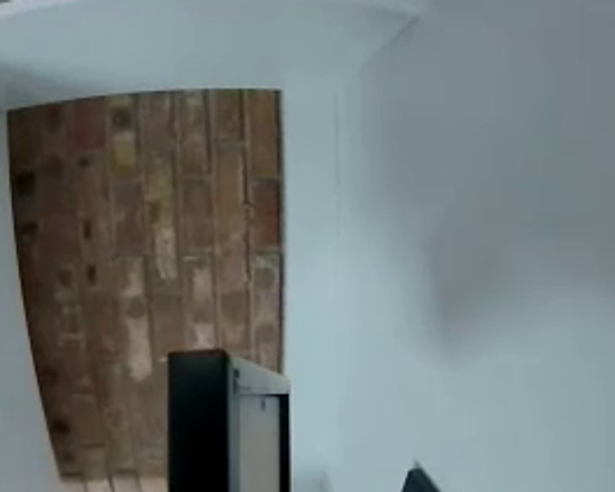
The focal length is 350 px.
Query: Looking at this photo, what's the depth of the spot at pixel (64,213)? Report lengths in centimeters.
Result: about 50.8 centimeters
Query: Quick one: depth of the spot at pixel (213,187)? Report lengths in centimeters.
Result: about 58.8 centimeters
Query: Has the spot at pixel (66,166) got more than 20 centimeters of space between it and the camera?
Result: yes
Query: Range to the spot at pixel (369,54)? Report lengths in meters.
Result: about 0.443 meters
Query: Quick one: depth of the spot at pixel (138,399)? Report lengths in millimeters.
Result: about 542 millimeters
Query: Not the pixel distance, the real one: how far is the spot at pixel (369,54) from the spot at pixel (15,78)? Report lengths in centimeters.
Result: about 42.7 centimeters
